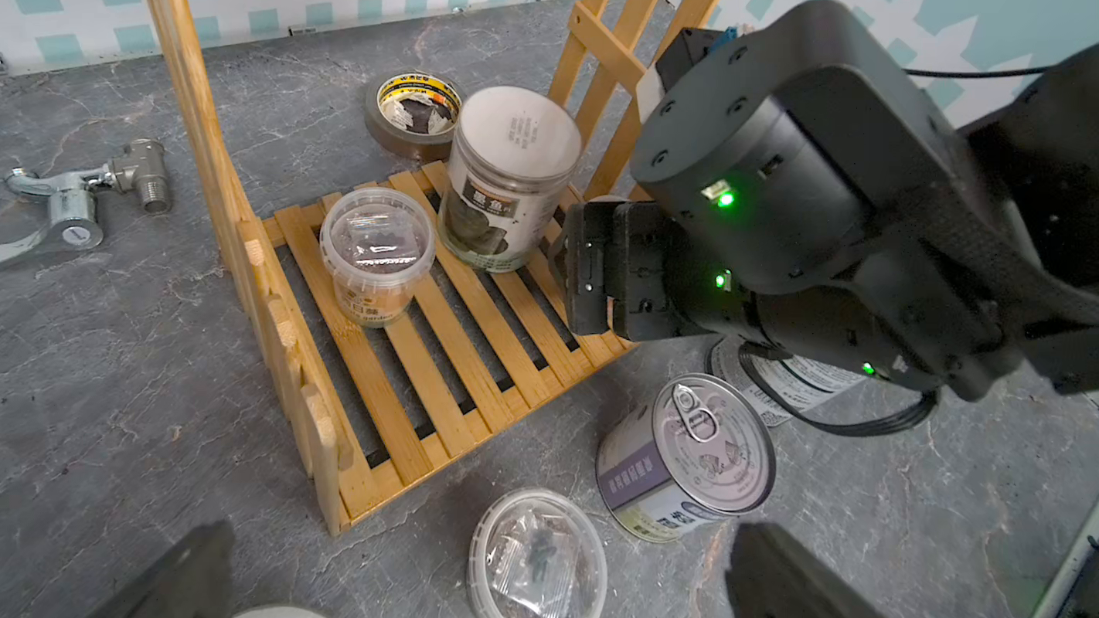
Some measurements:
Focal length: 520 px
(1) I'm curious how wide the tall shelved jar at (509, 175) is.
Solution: 7.7 cm
